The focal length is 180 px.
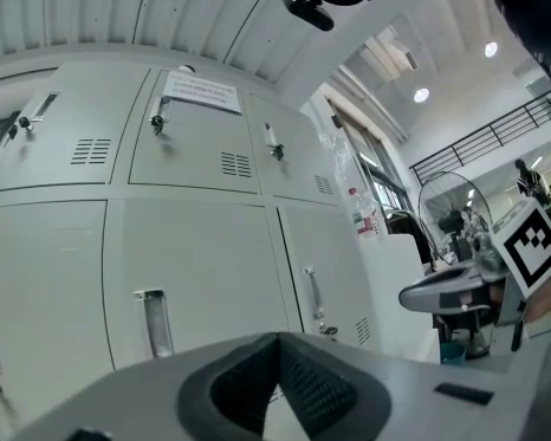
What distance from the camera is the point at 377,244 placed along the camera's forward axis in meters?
0.554

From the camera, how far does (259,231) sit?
35.1cm

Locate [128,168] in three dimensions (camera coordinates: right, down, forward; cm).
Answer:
(-25.3, -9.8, 25.8)

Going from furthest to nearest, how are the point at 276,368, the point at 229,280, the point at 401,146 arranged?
the point at 401,146, the point at 229,280, the point at 276,368

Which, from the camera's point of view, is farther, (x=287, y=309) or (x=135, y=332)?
(x=287, y=309)

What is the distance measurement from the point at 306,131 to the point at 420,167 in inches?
226.60

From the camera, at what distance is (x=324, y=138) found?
2.939ft

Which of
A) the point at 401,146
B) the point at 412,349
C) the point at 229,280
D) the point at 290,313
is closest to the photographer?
the point at 229,280

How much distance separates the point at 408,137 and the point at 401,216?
469.1cm

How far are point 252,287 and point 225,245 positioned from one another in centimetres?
8.8

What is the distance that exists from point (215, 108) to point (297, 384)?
56.4cm

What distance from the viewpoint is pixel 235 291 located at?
0.274 m

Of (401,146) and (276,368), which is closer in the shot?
(276,368)

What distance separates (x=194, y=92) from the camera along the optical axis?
0.418 meters

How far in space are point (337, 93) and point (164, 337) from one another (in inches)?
181.85

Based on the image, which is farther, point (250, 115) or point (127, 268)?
point (250, 115)

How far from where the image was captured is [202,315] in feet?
0.755

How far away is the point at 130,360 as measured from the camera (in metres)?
0.150

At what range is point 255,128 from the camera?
0.488 metres

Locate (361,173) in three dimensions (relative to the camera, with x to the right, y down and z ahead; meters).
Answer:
(0.497, -0.286, 0.987)

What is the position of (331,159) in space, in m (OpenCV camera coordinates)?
(0.268, -0.302, 0.836)

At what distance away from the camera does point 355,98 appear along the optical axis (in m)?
3.762

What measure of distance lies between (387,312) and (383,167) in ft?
14.844
